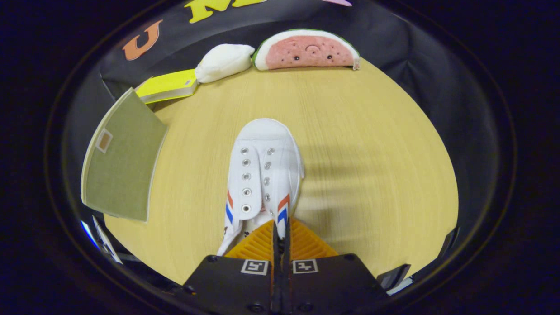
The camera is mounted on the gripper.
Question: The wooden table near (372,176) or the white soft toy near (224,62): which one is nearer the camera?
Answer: The wooden table.

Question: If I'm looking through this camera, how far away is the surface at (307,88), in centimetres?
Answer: About 27.3 centimetres.

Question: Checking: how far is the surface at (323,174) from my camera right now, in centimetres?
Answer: About 17.8 centimetres.

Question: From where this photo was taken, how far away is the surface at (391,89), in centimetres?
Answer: About 25.5 centimetres.

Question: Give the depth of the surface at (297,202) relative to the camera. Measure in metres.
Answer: About 0.164 metres.

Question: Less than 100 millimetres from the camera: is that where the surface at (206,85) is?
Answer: Nope.

